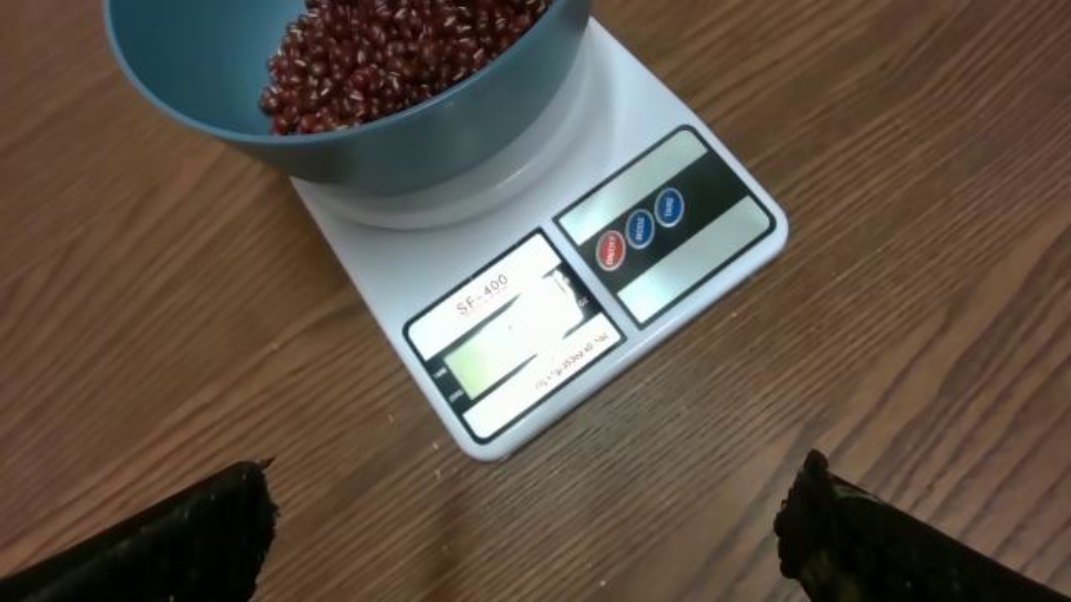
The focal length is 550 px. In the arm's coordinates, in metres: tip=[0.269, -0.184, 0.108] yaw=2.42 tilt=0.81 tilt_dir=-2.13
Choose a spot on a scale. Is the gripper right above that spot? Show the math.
Scale: pixel (504, 341)
Where the gripper would land: (583, 495)
Offset right in the picture ≈ -0.027 m
Offset up in the picture ≈ 0.055 m
Picture right, in the arm's axes = (cos(yaw), sin(yaw)) = (cos(2.42), sin(2.42)) = (-0.751, 0.661)
Picture up, in the arm's axes = (-sin(yaw), cos(yaw)) = (-0.661, -0.751)
Move = offset right · picture right + offset up · picture up = -0.027 · (-0.751, 0.661) + 0.055 · (-0.661, -0.751) = (-0.016, -0.059) m
Goal = tip + move = (0.269, -0.184) + (-0.016, -0.059) = (0.253, -0.243) m
Distance to move = √((-0.016)² + (-0.059)²) = 0.061 m
Lined up (within 0.02 m)? 0.061 ≥ 0.02, so no
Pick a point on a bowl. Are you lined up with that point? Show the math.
Bowl: pixel (420, 134)
Where the gripper would land: (583, 495)
Offset right in the picture ≈ -0.036 m
Offset up in the picture ≈ 0.094 m
Picture right, in the arm's axes = (cos(yaw), sin(yaw)) = (cos(2.42), sin(2.42)) = (-0.751, 0.661)
Picture up, in the arm's axes = (-sin(yaw), cos(yaw)) = (-0.661, -0.751)
Move = offset right · picture right + offset up · picture up = -0.036 · (-0.751, 0.661) + 0.094 · (-0.661, -0.751) = (-0.035, -0.094) m
Goal = tip + move = (0.269, -0.184) + (-0.035, -0.094) = (0.234, -0.278) m
Distance to move = √((-0.035)² + (-0.094)²) = 0.100 m
Lined up (within 0.02 m)? 0.100 ≥ 0.02, so no
